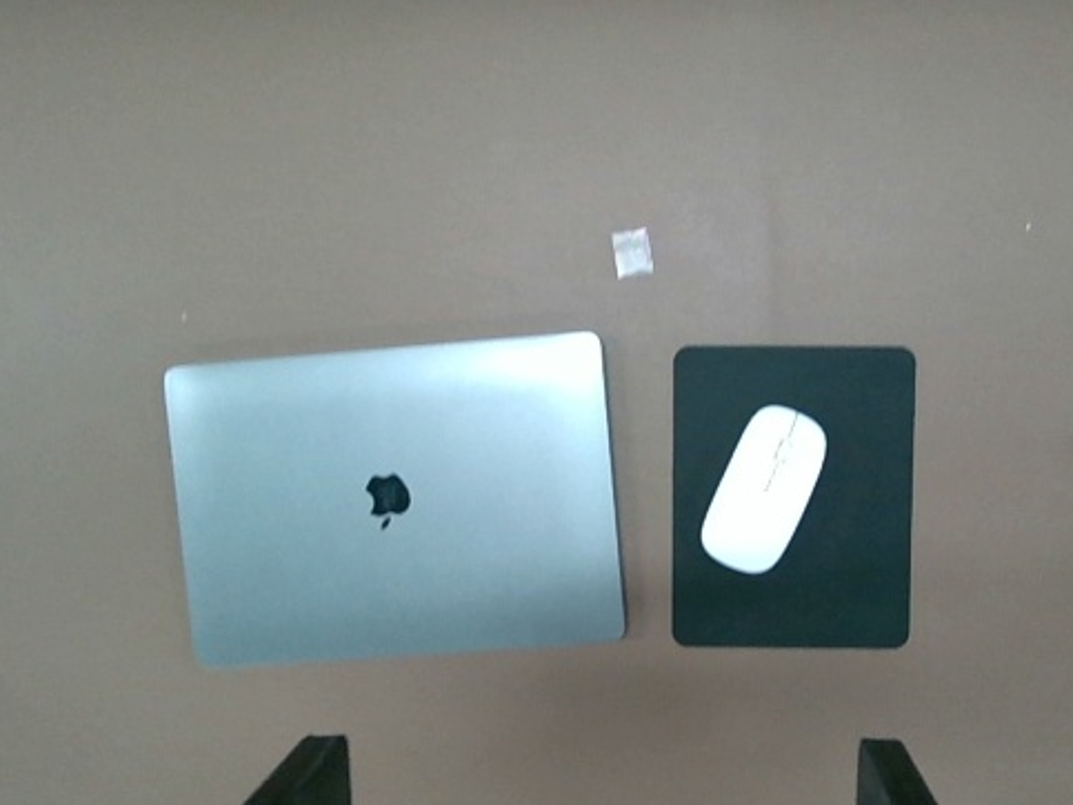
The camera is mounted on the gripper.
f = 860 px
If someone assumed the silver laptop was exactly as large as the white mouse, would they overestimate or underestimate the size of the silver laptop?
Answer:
underestimate
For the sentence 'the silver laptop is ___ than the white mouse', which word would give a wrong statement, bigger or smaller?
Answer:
smaller
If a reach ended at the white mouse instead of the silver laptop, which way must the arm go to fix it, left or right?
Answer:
left
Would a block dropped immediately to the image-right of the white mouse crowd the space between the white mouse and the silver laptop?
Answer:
no
